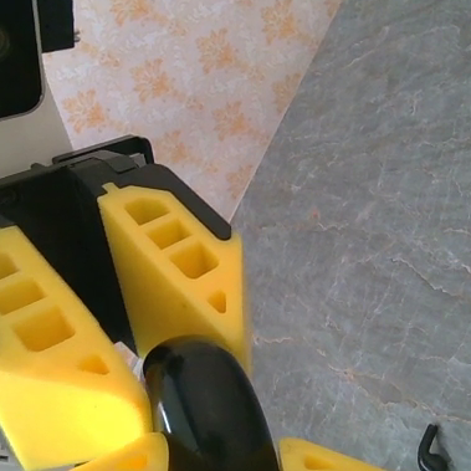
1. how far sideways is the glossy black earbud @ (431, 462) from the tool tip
0.127 m to the right.
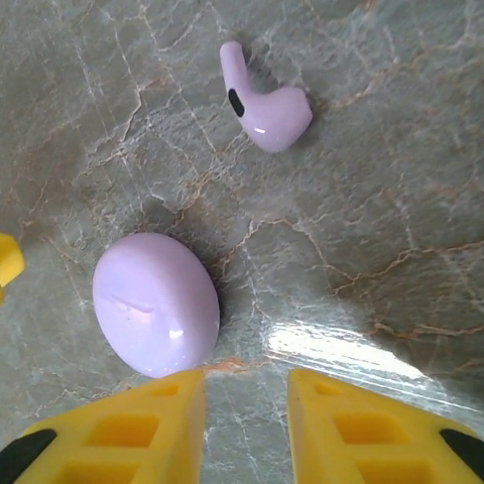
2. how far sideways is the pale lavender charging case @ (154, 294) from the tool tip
0.027 m to the left.
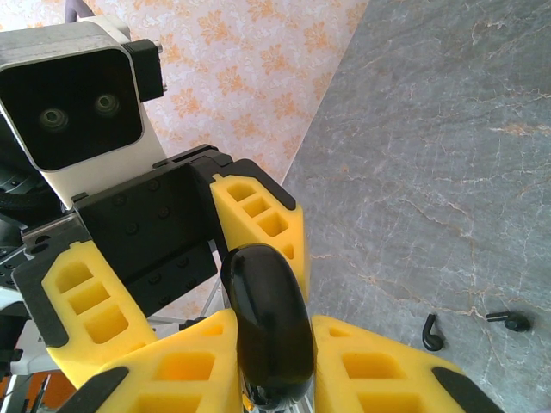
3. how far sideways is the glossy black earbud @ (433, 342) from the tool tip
0.139 m to the right.
